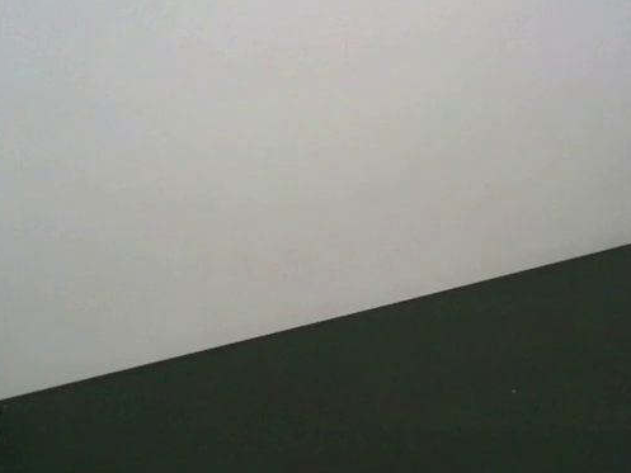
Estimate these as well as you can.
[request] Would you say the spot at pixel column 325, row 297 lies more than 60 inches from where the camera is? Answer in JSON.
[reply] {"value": false}
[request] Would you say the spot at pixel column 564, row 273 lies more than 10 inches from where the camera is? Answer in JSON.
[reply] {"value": true}
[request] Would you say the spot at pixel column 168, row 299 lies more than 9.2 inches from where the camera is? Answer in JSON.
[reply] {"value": true}
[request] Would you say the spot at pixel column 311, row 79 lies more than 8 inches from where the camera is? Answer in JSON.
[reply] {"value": true}
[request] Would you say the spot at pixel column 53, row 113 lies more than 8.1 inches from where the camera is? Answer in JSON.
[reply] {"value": true}
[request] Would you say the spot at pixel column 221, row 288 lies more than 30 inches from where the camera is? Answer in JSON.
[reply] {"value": false}
